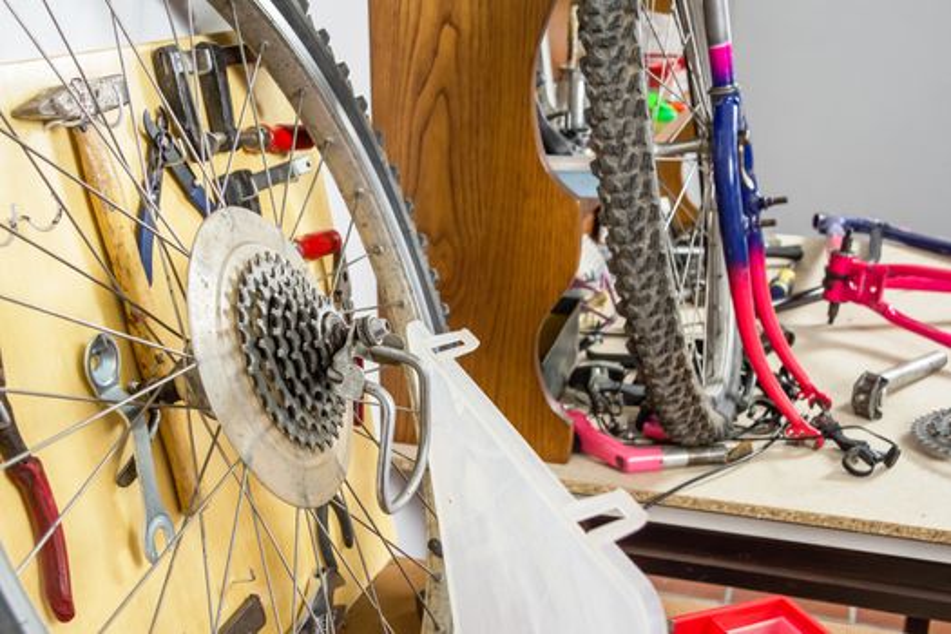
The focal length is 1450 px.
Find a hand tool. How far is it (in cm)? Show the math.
Pixel: (118, 245)
Endpoints: (71, 82), (187, 509)
Span in the image = sqrt((187 - 71)**2 + (509 - 82)**2) = 442 px
Actual span ~ 28.4 cm
Depth = focal length * actual span / span in the image = 1450 * 28.4 / 442 = 93.2 cm
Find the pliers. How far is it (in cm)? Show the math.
Pixel: (154, 178)
Endpoints: (151, 283), (163, 109)
Span in the image = sqrt((163 - 151)**2 + (283 - 109)**2) = 174 px
Actual span ~ 11.9 cm
Depth = focal length * actual span / span in the image = 1450 * 11.9 / 174 = 99.2 cm
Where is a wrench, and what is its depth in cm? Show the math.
Pixel: (140, 435)
Endpoints: (96, 336), (167, 544)
Span in the image = sqrt((167 - 96)**2 + (544 - 336)**2) = 220 px
Actual span ~ 14.0 cm
Depth = focal length * actual span / span in the image = 1450 * 14.0 / 220 = 92.3 cm
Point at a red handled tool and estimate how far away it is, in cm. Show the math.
Pixel: (274, 140)
Endpoints: (240, 138), (312, 140)
Span in the image = sqrt((312 - 240)**2 + (140 - 138)**2) = 72 px
Actual span ~ 5.5 cm
Depth = focal length * actual span / span in the image = 1450 * 5.5 / 72 = 110.8 cm
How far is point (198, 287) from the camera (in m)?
0.845
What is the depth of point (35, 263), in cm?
88.8
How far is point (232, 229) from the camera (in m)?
0.888
